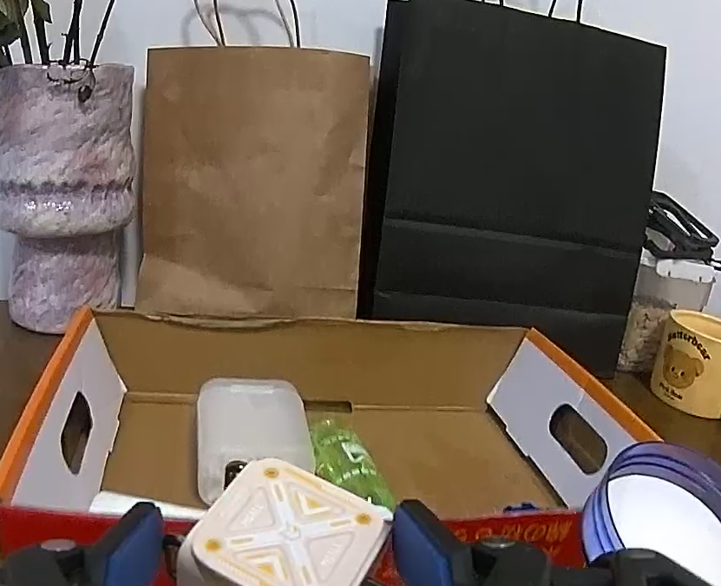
camera to pixel (147,169) distance pls
It's 58.3 centimeters away.
camera to pixel (445,462) distance pls
It's 42.5 centimeters away.
camera to pixel (274,115) distance pls
It's 56.4 centimeters away.
camera to pixel (445,15) distance pls
It's 51.6 centimeters away.
camera to pixel (638,505) distance pls
It's 18.3 centimeters away.
camera to pixel (16,463) distance pls
It's 23.6 centimeters away.
What's the z-distance of pixel (4,366) from the camera?
It's roughly 46.7 centimeters from the lens.
Please give distance of pixel (4,366) from pixel (16,463).
It's about 27.2 centimeters.
